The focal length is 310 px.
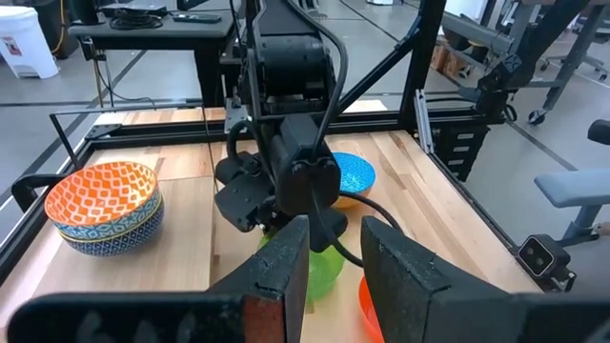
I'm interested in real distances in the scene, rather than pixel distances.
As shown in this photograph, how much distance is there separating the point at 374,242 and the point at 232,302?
0.061 meters

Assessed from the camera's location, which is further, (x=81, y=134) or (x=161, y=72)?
(x=161, y=72)

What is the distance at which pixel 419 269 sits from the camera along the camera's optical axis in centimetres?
6.7

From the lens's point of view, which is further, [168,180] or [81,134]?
[81,134]

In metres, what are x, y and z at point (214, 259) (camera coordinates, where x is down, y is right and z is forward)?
(0.124, -0.136, 0.450)

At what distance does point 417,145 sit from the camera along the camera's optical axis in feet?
2.374

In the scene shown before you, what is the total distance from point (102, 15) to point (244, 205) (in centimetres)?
105.1

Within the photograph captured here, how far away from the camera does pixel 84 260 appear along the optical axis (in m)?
0.394

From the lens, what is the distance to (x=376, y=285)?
0.290 ft

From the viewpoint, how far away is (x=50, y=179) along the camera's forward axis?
1.743 ft

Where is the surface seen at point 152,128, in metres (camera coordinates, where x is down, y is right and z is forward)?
(-0.108, -0.364, 0.718)

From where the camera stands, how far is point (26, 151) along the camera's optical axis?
2.151 metres

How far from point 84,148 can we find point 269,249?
73.3cm

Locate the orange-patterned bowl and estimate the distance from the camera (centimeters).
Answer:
[103, 194], 39.5 centimeters

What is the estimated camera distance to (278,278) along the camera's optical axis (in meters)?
0.064

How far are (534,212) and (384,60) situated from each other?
1.674 m

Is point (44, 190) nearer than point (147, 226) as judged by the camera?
No

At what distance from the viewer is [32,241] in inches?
18.28
